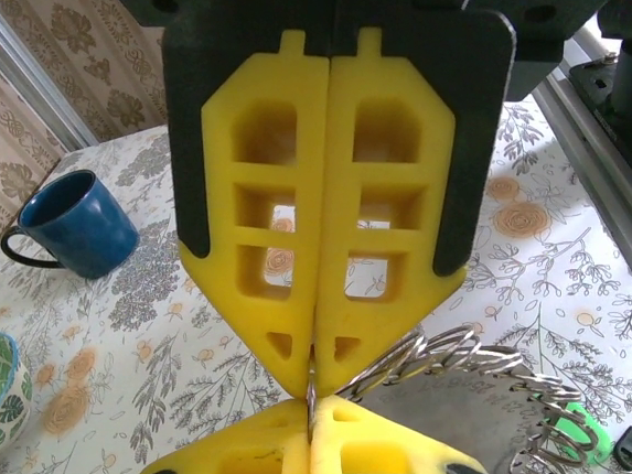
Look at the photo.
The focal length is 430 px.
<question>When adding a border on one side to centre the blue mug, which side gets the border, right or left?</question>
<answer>Left.</answer>
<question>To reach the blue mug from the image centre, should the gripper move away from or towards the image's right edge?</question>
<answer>Away from.</answer>
